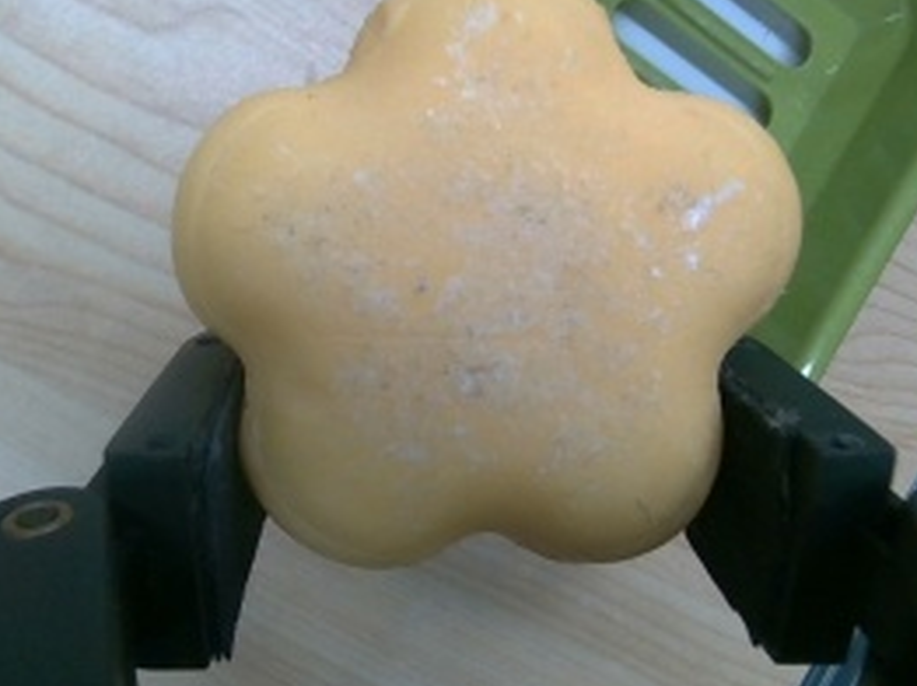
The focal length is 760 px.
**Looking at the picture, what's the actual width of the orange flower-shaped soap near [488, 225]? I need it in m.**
0.060

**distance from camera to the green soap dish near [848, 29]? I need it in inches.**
6.7

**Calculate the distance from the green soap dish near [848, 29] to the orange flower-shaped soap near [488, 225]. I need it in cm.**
14.7

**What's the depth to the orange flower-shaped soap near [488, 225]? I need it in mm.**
71

